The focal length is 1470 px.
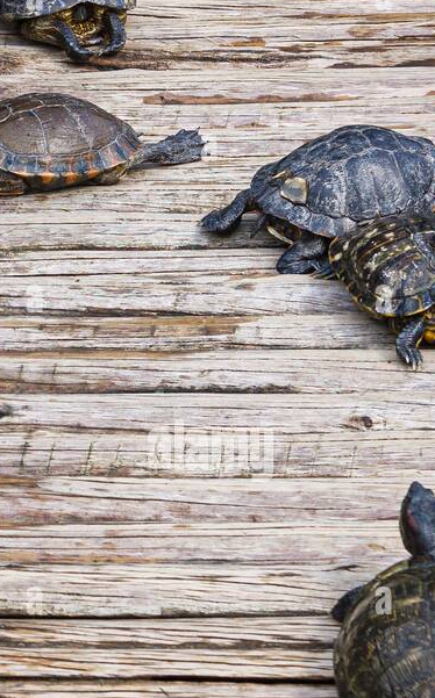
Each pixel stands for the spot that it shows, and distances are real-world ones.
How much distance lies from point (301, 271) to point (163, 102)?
1399mm

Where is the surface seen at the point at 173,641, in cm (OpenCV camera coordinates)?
(-12, 79, 393)

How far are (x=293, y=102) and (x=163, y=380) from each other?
1.92 metres

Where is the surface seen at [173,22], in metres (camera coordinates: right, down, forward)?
(-0.20, -1.49, 6.94)

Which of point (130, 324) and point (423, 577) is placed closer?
point (423, 577)

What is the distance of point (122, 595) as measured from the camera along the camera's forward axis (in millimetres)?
4047

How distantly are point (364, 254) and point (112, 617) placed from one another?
1596 mm

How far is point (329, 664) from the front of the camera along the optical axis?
384cm

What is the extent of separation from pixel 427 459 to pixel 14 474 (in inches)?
49.7

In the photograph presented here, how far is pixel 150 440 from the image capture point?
4553 mm

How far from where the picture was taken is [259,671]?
3.85m

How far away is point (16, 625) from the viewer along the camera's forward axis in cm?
399

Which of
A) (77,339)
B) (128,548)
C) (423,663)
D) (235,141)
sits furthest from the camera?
(235,141)

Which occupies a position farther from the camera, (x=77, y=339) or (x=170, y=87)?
(x=170, y=87)

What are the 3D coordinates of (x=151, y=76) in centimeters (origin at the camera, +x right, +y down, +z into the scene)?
(-28, -117, 649)

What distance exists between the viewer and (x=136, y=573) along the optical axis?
4.11m

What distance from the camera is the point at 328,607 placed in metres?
3.99

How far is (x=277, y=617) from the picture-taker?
3.98 meters

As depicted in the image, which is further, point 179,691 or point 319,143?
point 319,143

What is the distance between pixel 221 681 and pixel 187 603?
0.27 meters

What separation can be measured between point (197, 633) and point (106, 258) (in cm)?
179

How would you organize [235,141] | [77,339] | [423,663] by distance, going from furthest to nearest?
[235,141], [77,339], [423,663]

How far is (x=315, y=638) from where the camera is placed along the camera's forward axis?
3919 millimetres
